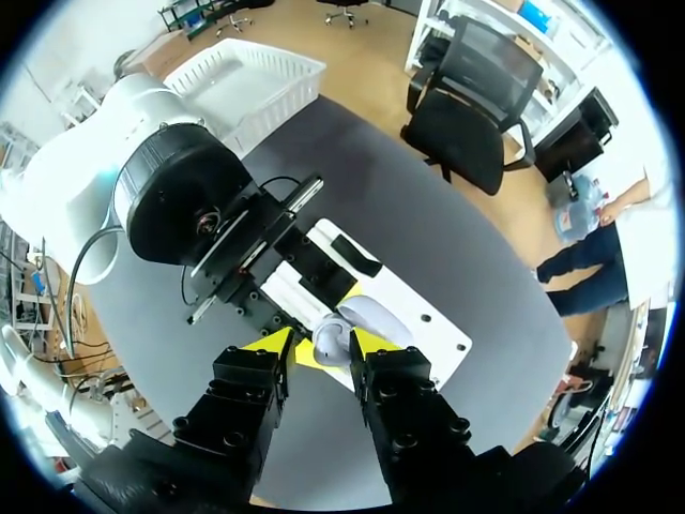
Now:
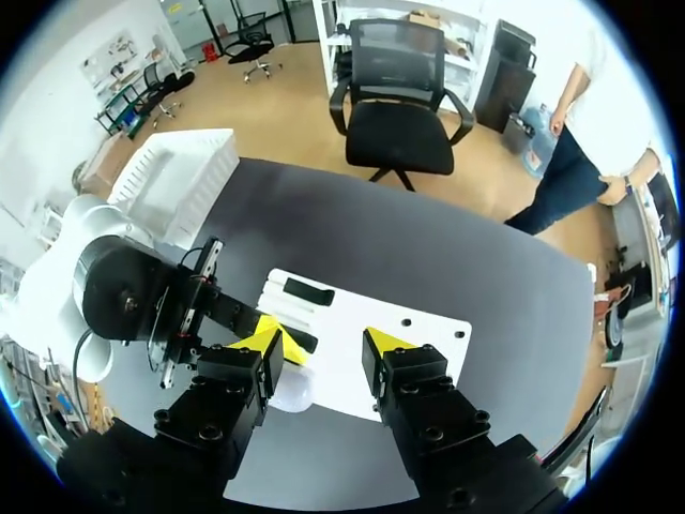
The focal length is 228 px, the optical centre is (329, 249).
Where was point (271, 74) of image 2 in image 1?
[354, 26]
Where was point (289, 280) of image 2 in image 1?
[340, 236]
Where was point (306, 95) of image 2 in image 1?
[382, 60]
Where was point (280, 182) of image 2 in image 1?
[355, 135]
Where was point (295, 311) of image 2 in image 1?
hidden
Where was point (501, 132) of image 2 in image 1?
[549, 181]
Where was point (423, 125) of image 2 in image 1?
[485, 139]
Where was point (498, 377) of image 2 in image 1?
[471, 398]
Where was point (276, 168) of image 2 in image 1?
[354, 120]
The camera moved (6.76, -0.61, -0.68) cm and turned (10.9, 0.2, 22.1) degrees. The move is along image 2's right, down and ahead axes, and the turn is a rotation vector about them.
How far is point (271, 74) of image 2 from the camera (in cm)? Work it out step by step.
In image 1: (354, 26)
Lens distortion: too large to triangulate
Estimated depth ≈ 199.2 cm
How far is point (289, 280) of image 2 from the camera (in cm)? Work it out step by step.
In image 1: (340, 236)
Lens distortion: small
With the camera's turn undone = (340, 236) rotated by (-10.9, -0.2, -22.1) degrees = (342, 275)
Parallax in x = 342 − 289 = 53 px
Pixels from centre = 342 − 329 = 13 px
Depth = (focal length × move right − pixels from centre × move ahead) / parallax = (228 × 6.76 − 13 × (-0.68)) / 53 = (1541.28 − (-8.84)) / 53 = 1550.12 / 53 = 29.2 cm
